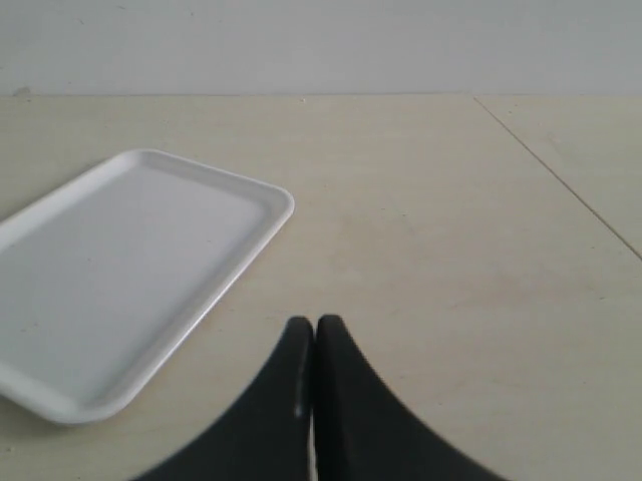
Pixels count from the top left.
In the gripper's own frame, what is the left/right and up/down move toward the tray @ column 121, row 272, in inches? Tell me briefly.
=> The gripper should go 5.6 in left and 3.6 in down.
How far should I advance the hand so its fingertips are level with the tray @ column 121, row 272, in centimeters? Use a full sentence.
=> Depth-wise, along the approach, the tray @ column 121, row 272 lies in front of the fingers by 22.9 cm.
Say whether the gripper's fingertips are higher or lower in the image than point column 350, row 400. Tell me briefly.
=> The gripper's fingertips are higher in the image.
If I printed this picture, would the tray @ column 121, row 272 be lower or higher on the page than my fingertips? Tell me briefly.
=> The tray @ column 121, row 272 is higher in the picture.
